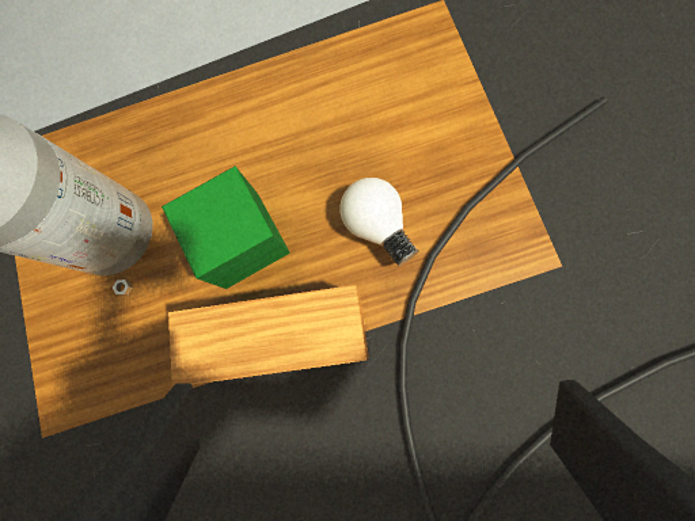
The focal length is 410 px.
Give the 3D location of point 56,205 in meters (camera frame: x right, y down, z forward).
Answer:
(-0.143, -0.027, 0.203)

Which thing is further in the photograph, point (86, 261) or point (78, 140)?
point (78, 140)

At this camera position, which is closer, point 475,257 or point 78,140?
point 475,257

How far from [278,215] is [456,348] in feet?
0.47

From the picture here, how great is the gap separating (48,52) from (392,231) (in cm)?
135.5

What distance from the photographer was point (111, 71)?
111.3 cm

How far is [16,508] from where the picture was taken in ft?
0.85

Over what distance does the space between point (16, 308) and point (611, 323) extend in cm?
38.8

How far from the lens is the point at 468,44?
11.69 inches

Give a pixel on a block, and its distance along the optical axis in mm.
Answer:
[224, 229], 231 mm

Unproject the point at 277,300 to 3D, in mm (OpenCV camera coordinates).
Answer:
(-37, 21, 221)

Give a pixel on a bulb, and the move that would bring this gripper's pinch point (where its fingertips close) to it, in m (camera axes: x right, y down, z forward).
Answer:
[378, 217], offset (0.009, -0.071, 0.118)

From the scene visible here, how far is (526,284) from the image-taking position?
0.26 metres

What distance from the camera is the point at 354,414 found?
0.25m

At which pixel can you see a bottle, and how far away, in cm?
[65,208], 20.9 cm

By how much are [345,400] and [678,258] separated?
224mm

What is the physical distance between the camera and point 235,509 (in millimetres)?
248

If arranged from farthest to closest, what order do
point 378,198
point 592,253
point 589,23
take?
point 589,23 → point 592,253 → point 378,198

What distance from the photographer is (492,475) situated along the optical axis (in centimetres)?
24.1

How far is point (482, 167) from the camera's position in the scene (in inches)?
10.93

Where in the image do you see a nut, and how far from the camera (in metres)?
(118, 286), 0.278 metres
